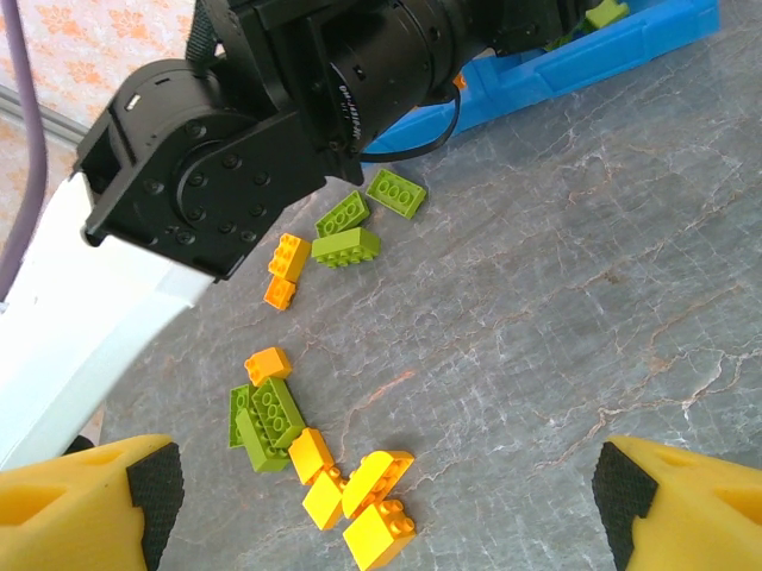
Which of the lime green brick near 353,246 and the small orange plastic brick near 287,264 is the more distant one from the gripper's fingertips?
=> small orange plastic brick
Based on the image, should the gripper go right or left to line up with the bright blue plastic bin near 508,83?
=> right
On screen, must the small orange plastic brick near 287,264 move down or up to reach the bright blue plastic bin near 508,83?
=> up
